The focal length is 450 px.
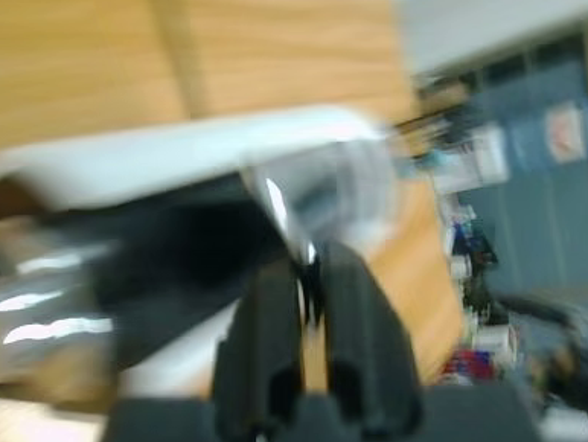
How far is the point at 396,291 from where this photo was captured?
74.2 cm

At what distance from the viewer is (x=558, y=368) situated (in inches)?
17.20

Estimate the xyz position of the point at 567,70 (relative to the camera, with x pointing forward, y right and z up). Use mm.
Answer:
(2101, 1205, 652)

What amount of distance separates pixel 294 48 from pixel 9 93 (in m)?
0.357

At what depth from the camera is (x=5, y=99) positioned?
0.305 m

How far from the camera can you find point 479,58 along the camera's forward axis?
2236 mm

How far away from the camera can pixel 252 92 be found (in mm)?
510

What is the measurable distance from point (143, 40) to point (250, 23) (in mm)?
154

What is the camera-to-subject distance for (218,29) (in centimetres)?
47.7

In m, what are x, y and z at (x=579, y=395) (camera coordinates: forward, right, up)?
(0.423, 0.283, -0.171)

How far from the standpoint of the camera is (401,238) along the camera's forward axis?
0.791 metres

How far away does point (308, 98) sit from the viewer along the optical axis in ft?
1.964

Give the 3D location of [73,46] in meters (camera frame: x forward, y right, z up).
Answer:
(0.349, -0.158, 0.123)

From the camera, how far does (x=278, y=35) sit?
56.0 cm

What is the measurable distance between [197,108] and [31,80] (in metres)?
0.148
